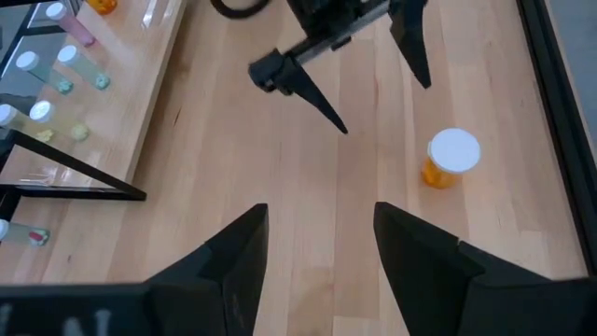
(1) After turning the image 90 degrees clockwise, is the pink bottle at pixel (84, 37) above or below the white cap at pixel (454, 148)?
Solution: above
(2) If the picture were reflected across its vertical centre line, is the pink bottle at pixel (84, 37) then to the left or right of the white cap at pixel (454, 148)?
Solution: right
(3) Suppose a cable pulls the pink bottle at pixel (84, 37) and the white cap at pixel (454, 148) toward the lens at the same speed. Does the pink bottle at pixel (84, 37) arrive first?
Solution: no
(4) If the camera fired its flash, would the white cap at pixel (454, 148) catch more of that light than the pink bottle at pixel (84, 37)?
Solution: yes
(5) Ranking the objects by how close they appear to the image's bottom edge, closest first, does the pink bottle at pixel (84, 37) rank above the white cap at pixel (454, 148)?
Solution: no
